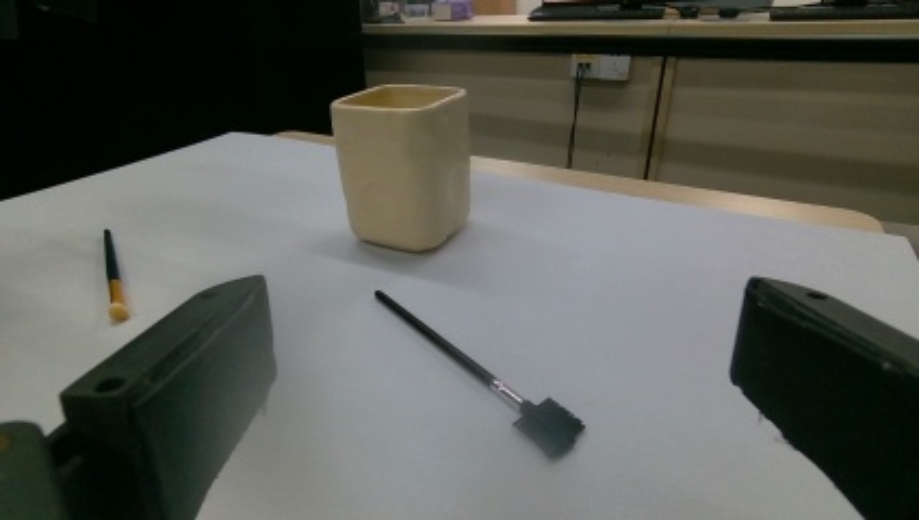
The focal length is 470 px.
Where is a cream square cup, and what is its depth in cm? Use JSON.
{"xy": [399, 124], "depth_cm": 30.6}
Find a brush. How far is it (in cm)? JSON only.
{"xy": [547, 423], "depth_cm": 21.4}
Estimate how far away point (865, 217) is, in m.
0.432
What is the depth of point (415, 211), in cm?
33.6
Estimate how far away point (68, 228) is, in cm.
43.1
